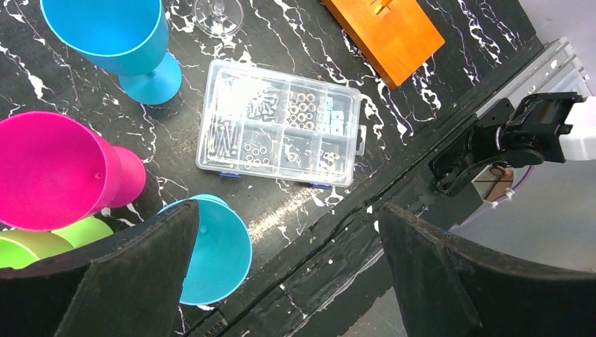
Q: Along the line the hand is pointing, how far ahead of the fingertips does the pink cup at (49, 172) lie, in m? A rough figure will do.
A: 0.09 m
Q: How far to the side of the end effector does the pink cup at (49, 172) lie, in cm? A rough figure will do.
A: Left by 22 cm
